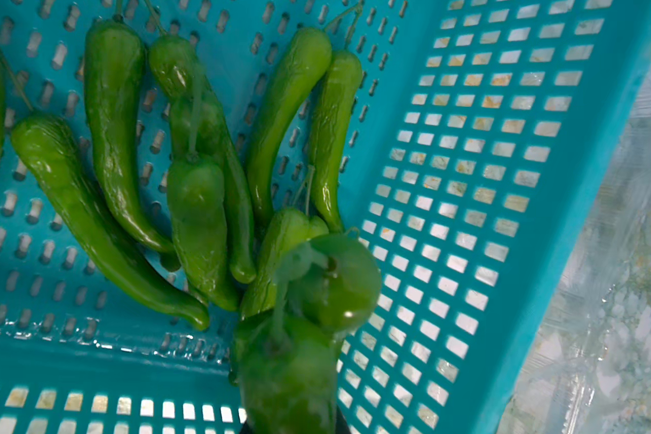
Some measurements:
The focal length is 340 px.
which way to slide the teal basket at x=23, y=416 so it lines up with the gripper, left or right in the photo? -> Right.
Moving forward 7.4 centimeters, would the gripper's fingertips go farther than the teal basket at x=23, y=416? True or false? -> True.
